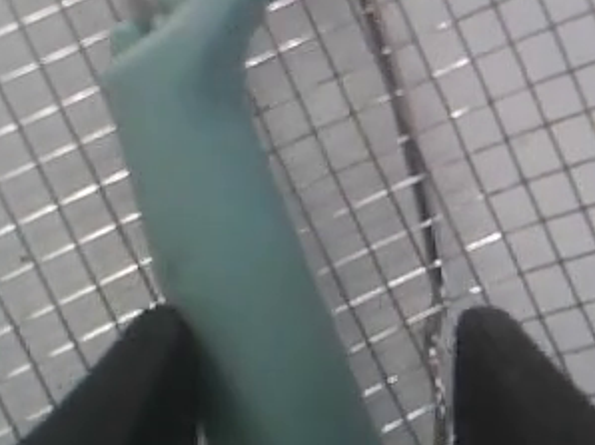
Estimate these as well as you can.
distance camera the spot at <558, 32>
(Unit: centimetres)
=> 26.1 cm
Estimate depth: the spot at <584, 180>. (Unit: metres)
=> 0.264 m
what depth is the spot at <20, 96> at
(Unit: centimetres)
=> 25.7 cm
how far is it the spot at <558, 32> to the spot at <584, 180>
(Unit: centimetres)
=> 4.0 cm
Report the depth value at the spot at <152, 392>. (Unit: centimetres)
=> 10.4 cm
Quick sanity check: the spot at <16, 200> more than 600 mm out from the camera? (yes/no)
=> No
